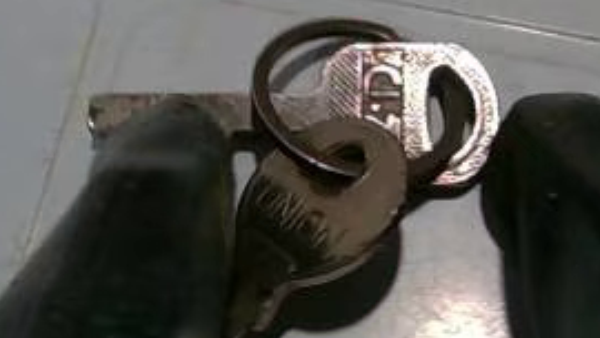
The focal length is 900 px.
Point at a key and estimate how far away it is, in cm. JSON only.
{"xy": [307, 230], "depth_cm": 9.9}
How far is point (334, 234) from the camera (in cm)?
10.0
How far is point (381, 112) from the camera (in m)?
0.113
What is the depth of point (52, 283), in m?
0.070
